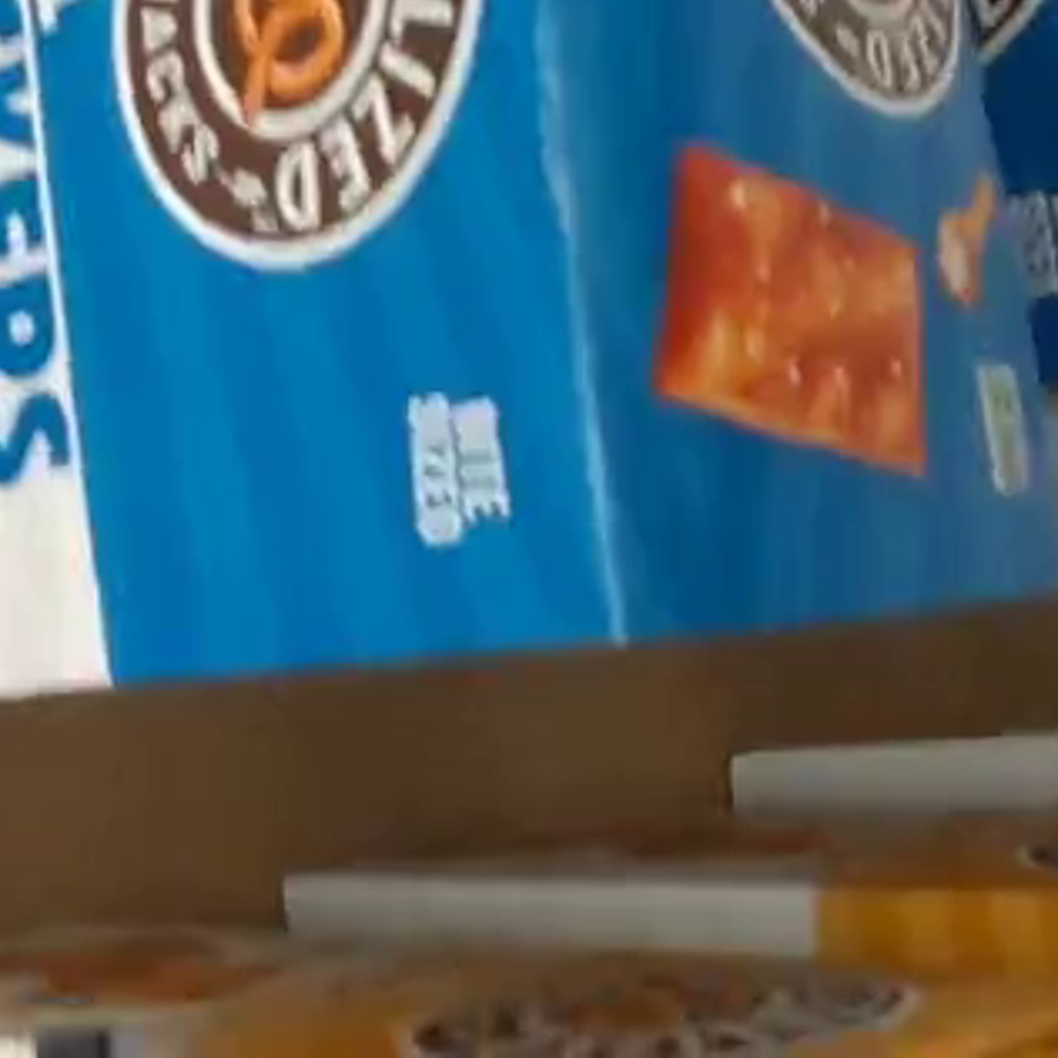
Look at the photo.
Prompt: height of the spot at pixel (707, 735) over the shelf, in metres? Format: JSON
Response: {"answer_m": 0.000}

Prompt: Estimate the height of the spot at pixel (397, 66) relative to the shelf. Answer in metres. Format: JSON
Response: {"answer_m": 0.193}

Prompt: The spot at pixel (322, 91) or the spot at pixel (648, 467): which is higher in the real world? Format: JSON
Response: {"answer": "spot at pixel (648, 467)"}

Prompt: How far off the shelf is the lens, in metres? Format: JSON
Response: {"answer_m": 0.336}

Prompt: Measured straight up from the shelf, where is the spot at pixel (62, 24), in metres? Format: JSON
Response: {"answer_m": 0.141}

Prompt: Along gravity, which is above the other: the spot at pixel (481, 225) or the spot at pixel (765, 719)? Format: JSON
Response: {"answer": "spot at pixel (481, 225)"}

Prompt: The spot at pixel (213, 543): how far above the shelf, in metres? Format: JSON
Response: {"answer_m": 0.157}

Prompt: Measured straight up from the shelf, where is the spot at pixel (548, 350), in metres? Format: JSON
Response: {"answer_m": 0.209}

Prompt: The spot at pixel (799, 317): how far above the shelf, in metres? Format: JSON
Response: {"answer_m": 0.218}

